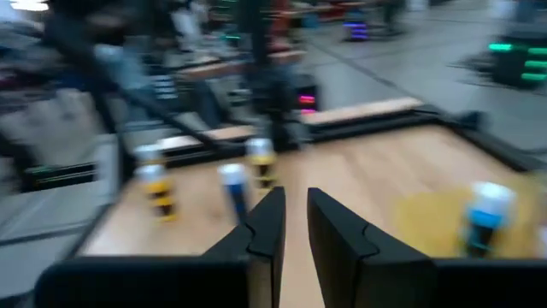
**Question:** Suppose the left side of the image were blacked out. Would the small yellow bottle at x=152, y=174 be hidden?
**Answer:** Yes

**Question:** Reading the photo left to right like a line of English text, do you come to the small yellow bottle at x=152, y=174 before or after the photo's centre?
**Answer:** Before

